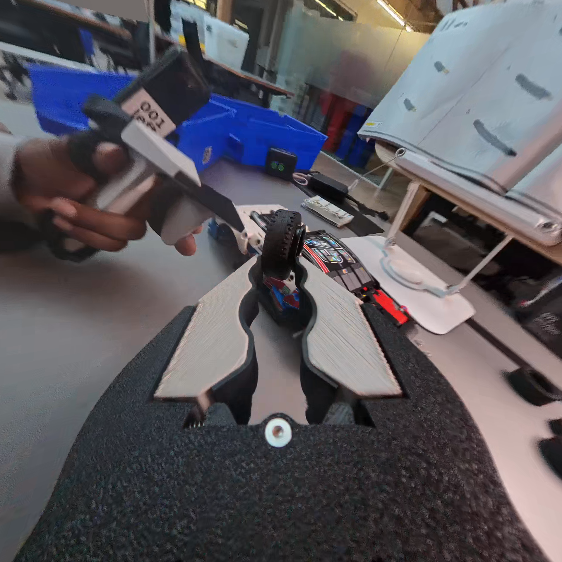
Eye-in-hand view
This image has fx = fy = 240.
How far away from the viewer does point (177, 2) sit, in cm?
411
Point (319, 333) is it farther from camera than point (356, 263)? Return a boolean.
false
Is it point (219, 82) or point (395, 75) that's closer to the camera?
point (219, 82)
